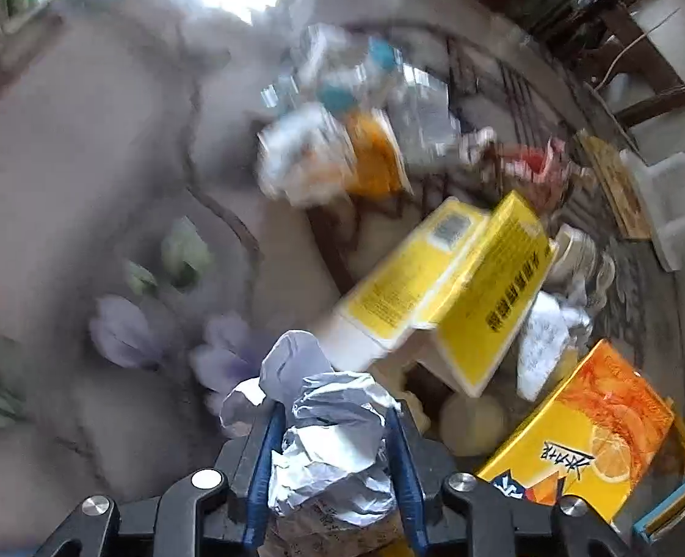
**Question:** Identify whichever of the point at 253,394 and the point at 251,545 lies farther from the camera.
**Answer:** the point at 253,394

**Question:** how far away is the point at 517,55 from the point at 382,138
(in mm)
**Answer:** roughly 429 millimeters

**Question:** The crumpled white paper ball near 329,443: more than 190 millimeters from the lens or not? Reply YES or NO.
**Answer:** NO

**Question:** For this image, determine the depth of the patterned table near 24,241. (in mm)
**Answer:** roughly 130 millimeters

